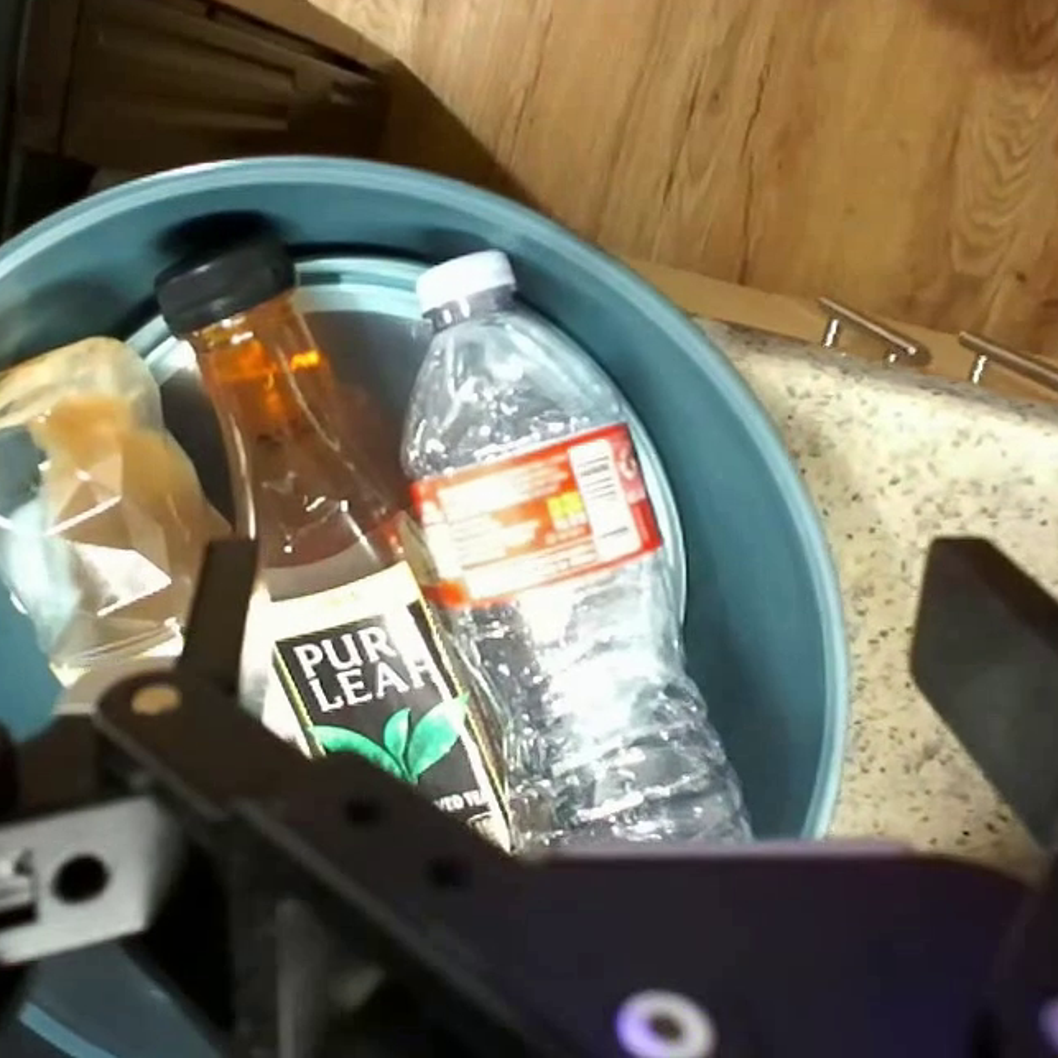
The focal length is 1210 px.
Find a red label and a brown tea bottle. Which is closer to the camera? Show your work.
Red label: pixel (538, 517), depth: about 31.6 cm
Brown tea bottle: pixel (371, 673), depth: about 36.1 cm
Compare the depths: 31.6 < 36.1
Closer: red label
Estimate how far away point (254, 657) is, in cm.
14.3
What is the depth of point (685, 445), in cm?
36.1
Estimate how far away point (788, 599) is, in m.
0.333
